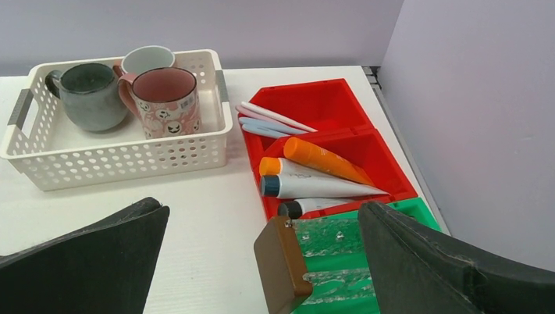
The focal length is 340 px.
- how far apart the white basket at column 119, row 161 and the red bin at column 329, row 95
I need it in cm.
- 34.1 cm.
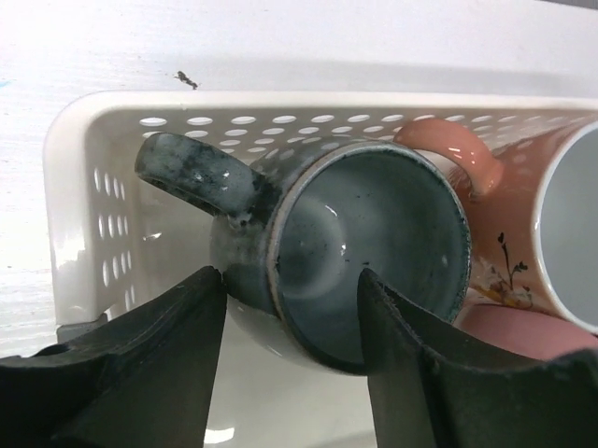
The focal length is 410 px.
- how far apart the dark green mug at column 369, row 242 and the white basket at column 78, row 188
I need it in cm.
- 10.8 cm.
